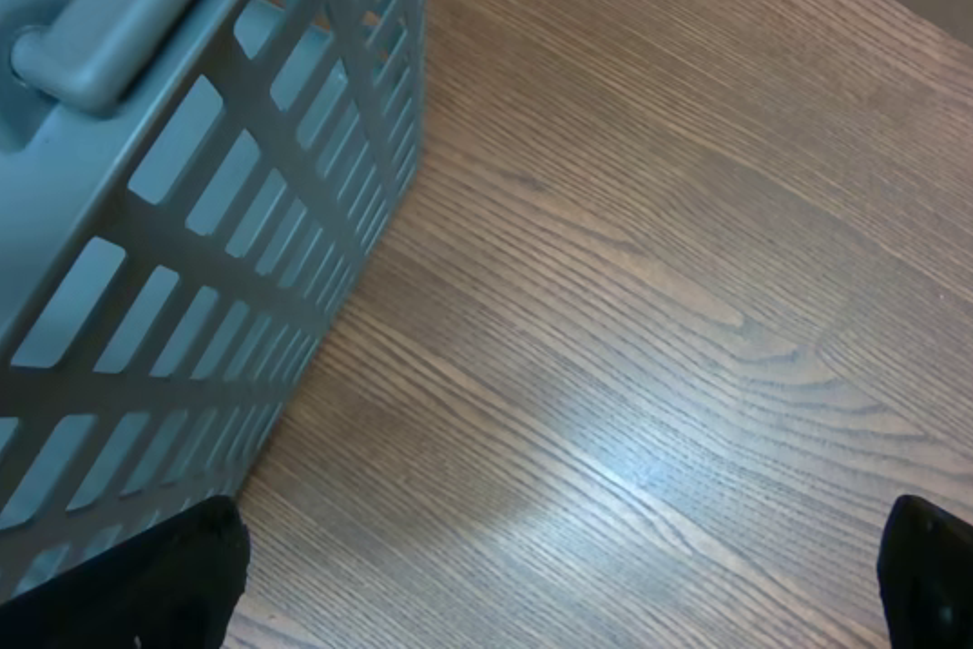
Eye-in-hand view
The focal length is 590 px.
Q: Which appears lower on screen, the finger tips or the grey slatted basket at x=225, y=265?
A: The finger tips are lower in the image.
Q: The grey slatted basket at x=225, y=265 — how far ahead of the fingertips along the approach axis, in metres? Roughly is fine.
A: 0.07 metres more.
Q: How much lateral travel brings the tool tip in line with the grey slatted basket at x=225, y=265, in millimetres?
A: Roughly 77 millimetres to the left.
